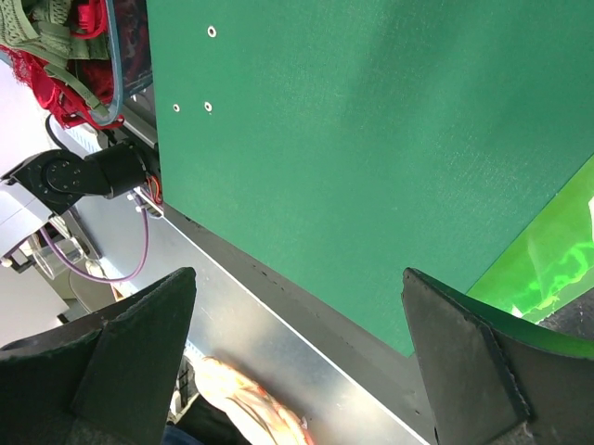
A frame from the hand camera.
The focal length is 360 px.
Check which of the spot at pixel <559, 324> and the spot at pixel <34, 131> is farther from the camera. spot at pixel <34, 131>
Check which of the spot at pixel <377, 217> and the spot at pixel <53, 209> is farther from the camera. spot at pixel <53, 209>
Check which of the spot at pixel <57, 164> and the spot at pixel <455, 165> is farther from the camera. spot at pixel <57, 164>
